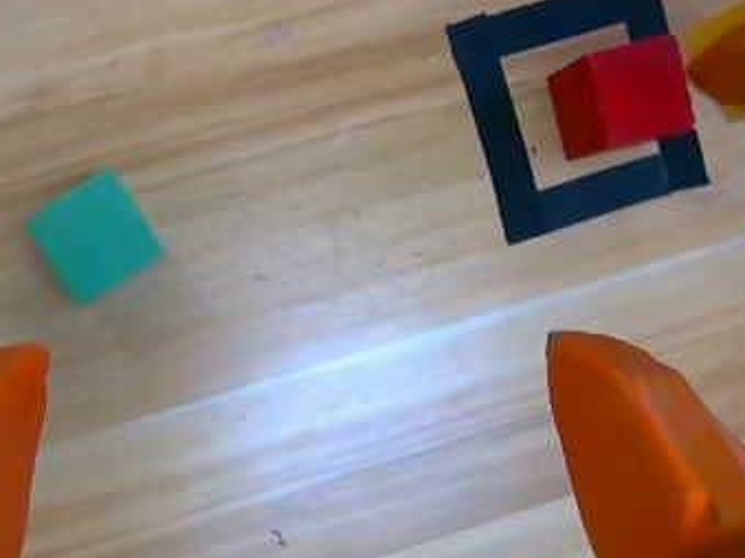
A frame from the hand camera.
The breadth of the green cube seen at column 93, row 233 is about 4 cm.
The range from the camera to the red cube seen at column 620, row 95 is 35 cm.
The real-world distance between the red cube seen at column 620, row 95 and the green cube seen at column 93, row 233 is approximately 22 cm.
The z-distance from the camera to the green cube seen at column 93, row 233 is 34 cm.
